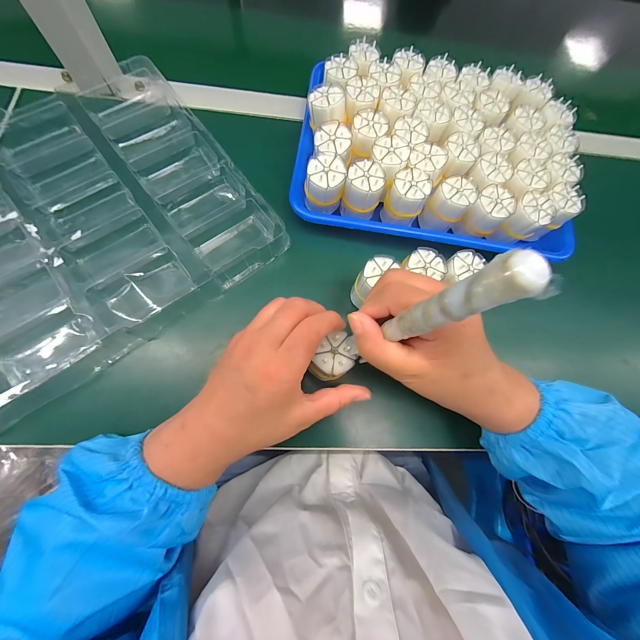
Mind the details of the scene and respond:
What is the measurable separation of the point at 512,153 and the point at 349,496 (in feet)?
1.357

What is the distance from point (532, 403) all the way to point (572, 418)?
0.028 metres

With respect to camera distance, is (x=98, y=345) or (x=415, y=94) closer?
(x=98, y=345)

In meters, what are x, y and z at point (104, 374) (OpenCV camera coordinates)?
(-0.200, 0.050, 0.254)

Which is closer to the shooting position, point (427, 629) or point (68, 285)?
point (427, 629)

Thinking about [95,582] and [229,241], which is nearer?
[95,582]

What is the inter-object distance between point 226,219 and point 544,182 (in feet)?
1.135

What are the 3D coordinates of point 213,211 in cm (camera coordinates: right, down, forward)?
(-12.2, -12.4, 31.2)

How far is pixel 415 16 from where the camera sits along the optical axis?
119.8 centimetres

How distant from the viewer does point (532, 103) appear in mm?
318

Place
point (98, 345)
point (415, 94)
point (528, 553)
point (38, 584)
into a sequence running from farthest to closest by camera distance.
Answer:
point (528, 553) → point (415, 94) → point (98, 345) → point (38, 584)

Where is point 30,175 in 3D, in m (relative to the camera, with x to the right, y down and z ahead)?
(-0.312, -0.156, 0.295)

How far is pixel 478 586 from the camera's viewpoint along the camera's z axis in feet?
0.593

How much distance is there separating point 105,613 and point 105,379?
0.549 feet

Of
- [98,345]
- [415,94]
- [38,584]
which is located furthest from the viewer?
[415,94]

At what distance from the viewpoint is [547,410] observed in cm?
20.1

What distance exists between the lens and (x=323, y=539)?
22.7cm

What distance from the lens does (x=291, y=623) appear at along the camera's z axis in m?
0.166

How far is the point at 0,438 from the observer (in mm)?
233

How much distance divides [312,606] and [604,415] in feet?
0.789

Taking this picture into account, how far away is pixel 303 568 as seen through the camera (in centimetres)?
20.2

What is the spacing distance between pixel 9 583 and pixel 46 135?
1.361 feet

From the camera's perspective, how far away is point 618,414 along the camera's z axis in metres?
0.197
